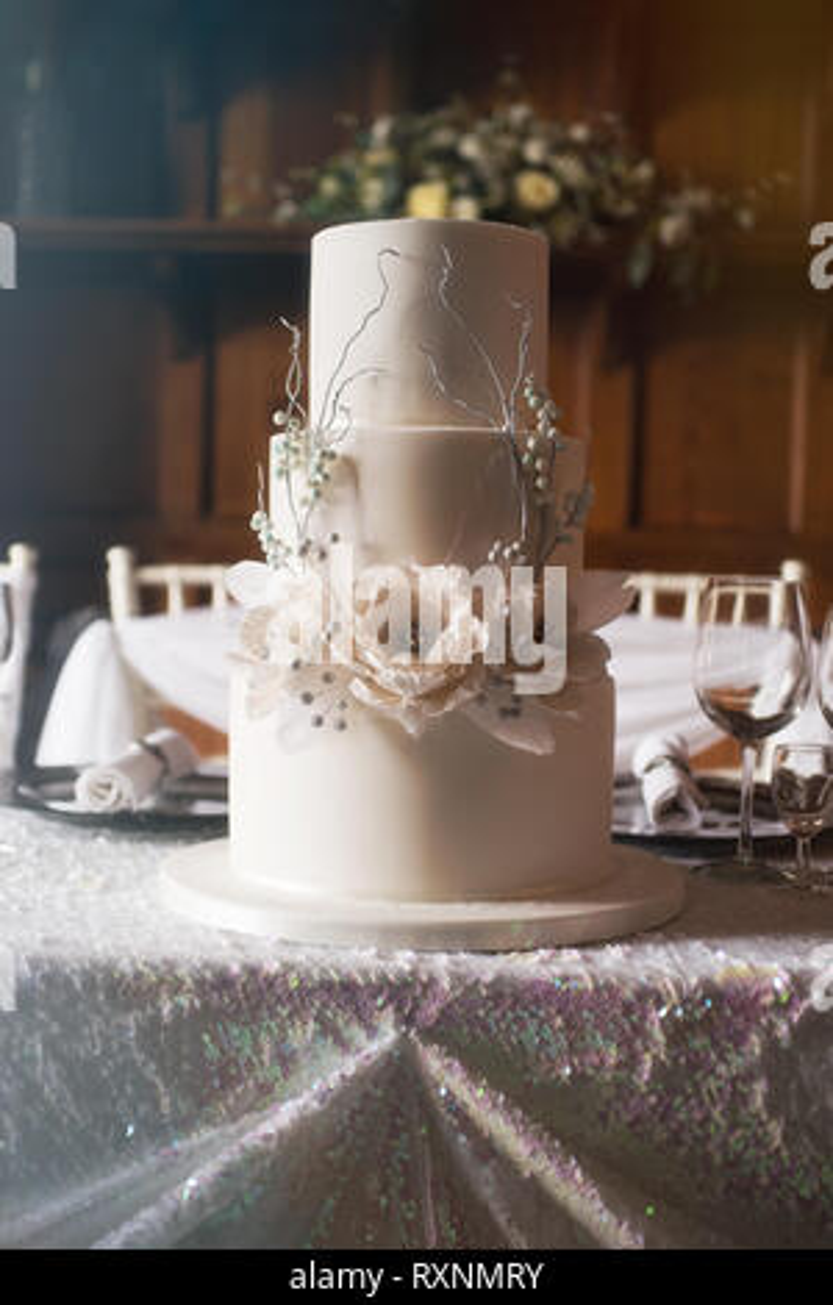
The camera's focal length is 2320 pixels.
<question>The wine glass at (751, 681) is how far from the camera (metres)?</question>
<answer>1.66 meters</answer>
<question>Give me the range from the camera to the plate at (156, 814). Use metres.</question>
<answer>1.77 meters</answer>
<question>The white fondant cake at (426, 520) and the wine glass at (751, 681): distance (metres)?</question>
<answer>0.31 meters</answer>
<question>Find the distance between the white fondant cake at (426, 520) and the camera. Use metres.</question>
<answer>1.48 meters</answer>
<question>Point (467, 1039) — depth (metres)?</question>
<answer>1.35 meters</answer>
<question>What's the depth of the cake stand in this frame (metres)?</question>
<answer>1.40 meters</answer>
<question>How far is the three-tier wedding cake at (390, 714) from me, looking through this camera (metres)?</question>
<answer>1.44 meters</answer>
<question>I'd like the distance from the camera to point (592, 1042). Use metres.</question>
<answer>1.35 meters</answer>
